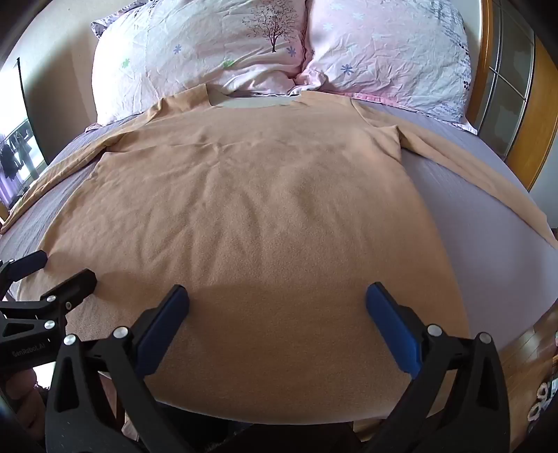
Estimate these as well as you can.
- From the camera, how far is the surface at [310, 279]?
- 0.122 meters
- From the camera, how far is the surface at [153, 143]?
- 0.250 meters
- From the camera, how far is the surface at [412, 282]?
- 0.116 meters
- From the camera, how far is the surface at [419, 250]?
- 0.130 meters
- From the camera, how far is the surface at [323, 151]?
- 0.214 meters
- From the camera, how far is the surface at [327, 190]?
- 0.173 meters
